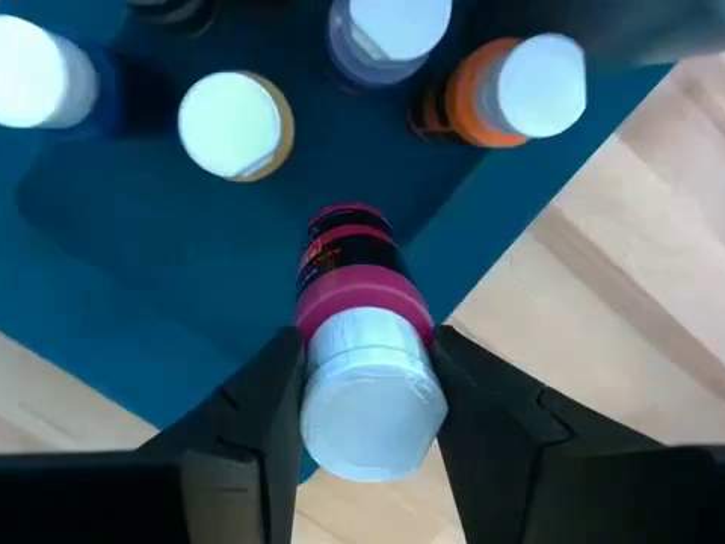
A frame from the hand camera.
Looking at point (644, 442) and point (117, 250), what sits nearer the lens is point (644, 442).
Point (317, 120) lies at roughly 22.9 centimetres from the camera.
The range from the camera to point (479, 197) is 22.7 centimetres.
Point (117, 250) and point (299, 423) sit about 18.3 centimetres from each other.
The distance of point (317, 120) from point (644, 442) is about 19.8 centimetres.
Measured from the camera, point (695, 402) is 29.9 centimetres away.
